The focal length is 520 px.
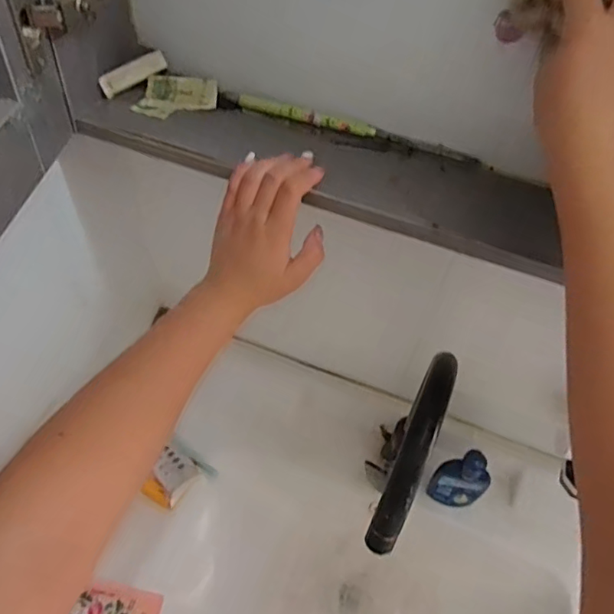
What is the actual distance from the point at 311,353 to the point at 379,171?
0.279 meters

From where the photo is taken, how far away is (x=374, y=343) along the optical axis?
2.080 ft

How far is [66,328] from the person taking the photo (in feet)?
1.967

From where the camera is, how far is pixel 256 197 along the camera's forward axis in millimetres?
400

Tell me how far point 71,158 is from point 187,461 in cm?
38.3

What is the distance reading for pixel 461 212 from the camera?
1.287 feet

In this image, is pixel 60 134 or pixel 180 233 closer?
pixel 60 134

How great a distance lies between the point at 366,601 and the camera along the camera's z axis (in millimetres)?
696

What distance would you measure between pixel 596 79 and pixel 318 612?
68.7 centimetres

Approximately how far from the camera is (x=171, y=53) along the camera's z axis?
523mm

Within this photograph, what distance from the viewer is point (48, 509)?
27.4cm

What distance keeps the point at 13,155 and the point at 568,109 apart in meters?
0.360

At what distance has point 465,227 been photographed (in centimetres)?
38.4

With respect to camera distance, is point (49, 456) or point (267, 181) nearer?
point (49, 456)

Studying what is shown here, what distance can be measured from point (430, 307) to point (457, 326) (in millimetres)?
38

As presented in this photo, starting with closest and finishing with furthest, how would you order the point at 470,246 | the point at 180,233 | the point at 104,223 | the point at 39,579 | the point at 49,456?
the point at 39,579, the point at 49,456, the point at 470,246, the point at 104,223, the point at 180,233

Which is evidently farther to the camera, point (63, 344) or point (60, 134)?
point (63, 344)

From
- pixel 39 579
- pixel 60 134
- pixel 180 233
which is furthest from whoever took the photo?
pixel 180 233

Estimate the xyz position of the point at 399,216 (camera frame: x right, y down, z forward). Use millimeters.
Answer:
(70, -69, 391)

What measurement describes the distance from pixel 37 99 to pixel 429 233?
1.007ft

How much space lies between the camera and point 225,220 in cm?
41.8

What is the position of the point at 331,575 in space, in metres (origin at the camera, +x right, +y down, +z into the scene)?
(0.034, 0.369, 0.710)

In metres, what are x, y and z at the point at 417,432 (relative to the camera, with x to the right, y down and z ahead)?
(0.082, 0.094, 0.383)
